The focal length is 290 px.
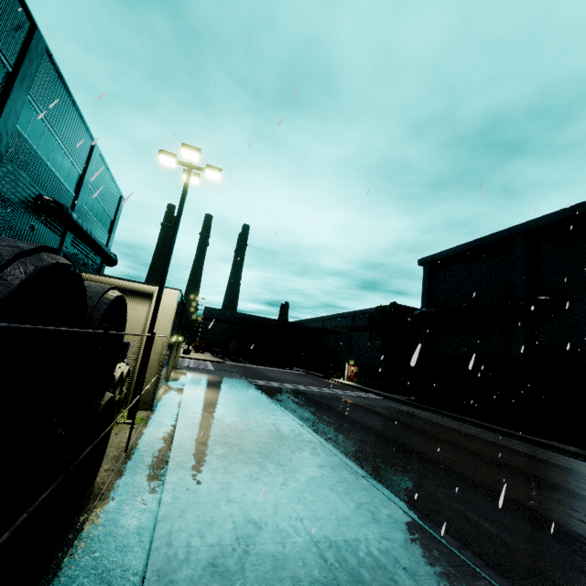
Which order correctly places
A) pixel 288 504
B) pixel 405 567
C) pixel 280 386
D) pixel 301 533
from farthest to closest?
1. pixel 280 386
2. pixel 288 504
3. pixel 301 533
4. pixel 405 567

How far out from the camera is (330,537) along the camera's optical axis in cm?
504

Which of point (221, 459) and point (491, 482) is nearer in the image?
point (221, 459)

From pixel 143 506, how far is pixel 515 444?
20.1m

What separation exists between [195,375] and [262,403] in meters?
9.77

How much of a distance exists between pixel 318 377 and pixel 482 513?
4029cm

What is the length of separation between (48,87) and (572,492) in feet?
91.9

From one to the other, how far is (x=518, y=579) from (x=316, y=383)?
32324mm

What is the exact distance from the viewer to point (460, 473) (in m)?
10.3

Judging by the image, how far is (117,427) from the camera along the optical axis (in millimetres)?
8734

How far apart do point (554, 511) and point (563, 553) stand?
2799 mm

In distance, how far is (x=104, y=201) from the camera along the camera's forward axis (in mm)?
24297

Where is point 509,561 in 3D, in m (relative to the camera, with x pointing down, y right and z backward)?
(5.13, 4.13, -5.59)

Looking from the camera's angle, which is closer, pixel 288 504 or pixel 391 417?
pixel 288 504

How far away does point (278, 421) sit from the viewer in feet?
41.8

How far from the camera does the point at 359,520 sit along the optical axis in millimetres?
5734

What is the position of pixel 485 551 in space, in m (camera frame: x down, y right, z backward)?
(5.13, 3.82, -5.81)

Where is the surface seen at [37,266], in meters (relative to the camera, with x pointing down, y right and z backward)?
(-0.20, -1.96, -2.25)

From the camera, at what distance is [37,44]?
42.0 ft

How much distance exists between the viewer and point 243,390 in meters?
20.0

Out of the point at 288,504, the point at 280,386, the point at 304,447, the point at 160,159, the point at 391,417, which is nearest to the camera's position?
the point at 288,504

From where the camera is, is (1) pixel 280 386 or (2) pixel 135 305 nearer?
(2) pixel 135 305

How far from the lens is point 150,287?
41.6 ft
